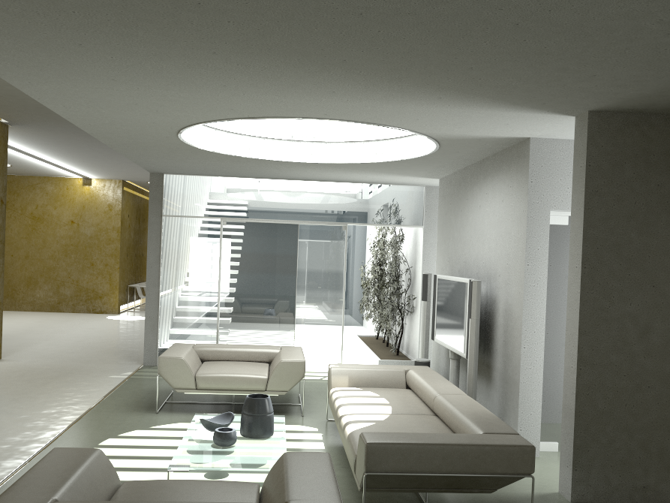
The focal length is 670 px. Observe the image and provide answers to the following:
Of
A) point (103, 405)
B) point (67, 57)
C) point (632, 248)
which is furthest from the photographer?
point (103, 405)

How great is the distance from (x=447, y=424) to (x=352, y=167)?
3.88m

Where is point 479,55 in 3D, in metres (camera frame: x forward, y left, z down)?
(3.47, -0.75, -1.01)

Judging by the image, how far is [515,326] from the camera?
578cm

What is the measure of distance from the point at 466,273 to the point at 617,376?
2850 mm

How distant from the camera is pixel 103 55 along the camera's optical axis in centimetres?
369

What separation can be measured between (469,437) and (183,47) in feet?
9.06

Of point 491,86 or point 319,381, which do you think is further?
point 319,381

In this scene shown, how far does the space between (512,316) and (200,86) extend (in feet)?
10.9

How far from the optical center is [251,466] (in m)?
4.45

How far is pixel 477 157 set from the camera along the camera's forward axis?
683cm

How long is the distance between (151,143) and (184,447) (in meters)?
3.21

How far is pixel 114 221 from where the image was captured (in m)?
16.2

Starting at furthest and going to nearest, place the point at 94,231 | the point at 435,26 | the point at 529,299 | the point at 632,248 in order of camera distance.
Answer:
1. the point at 94,231
2. the point at 529,299
3. the point at 632,248
4. the point at 435,26

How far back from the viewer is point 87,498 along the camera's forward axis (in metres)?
3.02

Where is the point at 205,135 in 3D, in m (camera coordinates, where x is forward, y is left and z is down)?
(6.90, 1.34, -1.20)

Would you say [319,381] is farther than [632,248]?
Yes

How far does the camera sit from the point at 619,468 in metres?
4.62

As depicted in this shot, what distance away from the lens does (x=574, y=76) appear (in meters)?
3.78

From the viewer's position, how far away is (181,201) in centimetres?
931

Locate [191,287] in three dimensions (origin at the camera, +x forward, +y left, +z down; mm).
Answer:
(9318, 2016, 512)

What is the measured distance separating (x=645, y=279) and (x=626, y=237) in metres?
0.32

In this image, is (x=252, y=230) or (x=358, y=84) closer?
(x=358, y=84)
